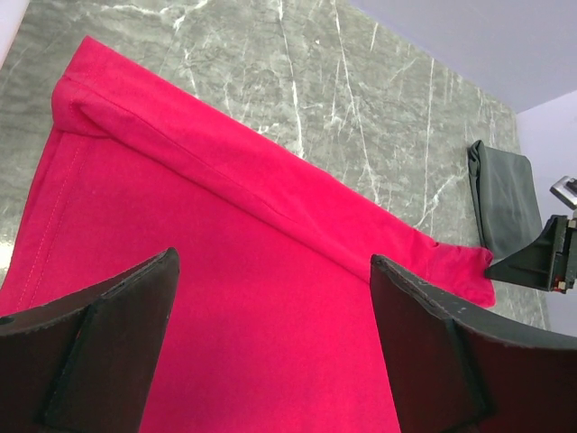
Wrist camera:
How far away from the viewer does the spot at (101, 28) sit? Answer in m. Roughly 0.298 metres.
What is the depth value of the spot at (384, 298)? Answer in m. Roughly 0.127 metres.
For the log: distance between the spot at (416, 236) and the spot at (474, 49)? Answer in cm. Roughly 38.7 centimetres.
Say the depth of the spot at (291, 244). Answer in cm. Roughly 36.9 centimetres.
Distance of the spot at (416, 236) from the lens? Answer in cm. Roughly 48.4 centimetres.
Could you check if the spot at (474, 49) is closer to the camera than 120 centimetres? Yes.
